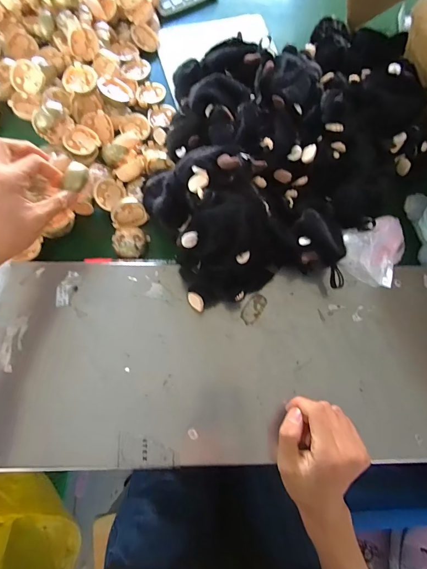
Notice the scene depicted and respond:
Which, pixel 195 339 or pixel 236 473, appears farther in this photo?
pixel 236 473

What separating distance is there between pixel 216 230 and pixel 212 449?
0.24 m

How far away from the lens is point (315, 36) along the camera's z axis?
0.56m

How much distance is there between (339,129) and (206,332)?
33.8 cm

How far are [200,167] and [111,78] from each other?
0.29 m

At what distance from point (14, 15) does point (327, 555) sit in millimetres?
884

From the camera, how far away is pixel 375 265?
1.400 ft

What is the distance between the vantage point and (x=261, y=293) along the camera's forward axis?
445mm

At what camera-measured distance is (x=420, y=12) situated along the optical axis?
16.02 inches

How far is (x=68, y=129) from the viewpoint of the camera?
50.1cm

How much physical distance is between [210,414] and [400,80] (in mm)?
492

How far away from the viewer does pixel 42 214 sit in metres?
0.38

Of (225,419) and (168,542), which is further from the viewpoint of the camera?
(168,542)

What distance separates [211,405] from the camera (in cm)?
40.5

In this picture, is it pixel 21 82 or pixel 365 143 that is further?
pixel 21 82

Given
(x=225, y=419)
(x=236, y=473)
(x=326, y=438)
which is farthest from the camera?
(x=236, y=473)

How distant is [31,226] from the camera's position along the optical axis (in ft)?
1.23

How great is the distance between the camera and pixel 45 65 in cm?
54.7

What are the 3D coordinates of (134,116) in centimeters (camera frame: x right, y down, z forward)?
(-12.6, -26.9, 53.5)

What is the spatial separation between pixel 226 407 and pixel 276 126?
371mm

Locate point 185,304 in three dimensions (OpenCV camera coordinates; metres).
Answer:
(-0.036, 0.025, 0.438)

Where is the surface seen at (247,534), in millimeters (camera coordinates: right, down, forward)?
(46, 328, 458)

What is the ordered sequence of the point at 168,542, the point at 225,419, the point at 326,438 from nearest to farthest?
the point at 326,438 → the point at 225,419 → the point at 168,542
